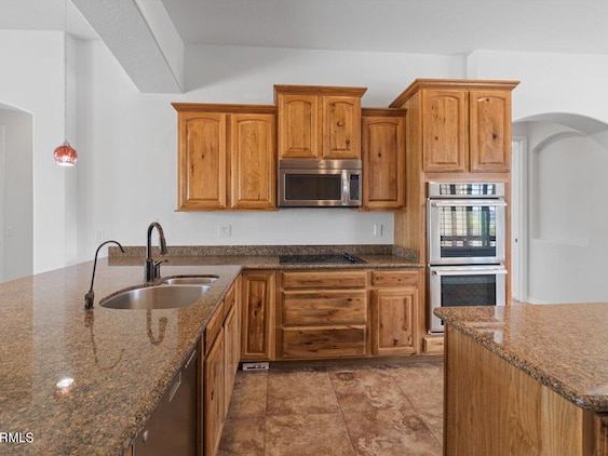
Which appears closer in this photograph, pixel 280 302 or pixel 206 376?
pixel 206 376

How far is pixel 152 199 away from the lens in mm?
3317

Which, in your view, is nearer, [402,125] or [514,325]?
[514,325]

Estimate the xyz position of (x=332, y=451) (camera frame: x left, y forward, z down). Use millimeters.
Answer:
(-155, 1879, 1232)

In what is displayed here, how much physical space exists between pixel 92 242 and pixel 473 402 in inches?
134

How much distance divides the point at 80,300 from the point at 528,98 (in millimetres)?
4183

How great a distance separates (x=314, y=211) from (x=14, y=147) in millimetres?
3717

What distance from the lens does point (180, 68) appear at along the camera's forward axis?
10.6ft

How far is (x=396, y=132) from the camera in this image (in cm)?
318

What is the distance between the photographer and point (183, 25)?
9.80 feet

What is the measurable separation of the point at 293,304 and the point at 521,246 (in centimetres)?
402

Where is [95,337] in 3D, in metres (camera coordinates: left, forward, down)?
(0.64, 1.04, 0.34)

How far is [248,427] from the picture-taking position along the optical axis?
2.09 meters

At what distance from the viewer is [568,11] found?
2.83m

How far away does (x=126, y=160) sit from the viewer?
129 inches

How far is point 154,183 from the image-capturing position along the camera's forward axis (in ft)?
10.9

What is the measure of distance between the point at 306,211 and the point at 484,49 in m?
2.43

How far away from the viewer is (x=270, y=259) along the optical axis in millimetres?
3107

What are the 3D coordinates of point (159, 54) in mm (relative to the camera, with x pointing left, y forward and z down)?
(1110, 2590, -1329)

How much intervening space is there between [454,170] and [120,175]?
10.2 ft

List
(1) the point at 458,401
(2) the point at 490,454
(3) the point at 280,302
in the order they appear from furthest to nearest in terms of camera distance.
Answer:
1. (3) the point at 280,302
2. (1) the point at 458,401
3. (2) the point at 490,454

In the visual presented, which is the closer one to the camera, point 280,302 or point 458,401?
point 458,401

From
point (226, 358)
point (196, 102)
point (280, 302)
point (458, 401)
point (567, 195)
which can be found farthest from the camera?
point (567, 195)
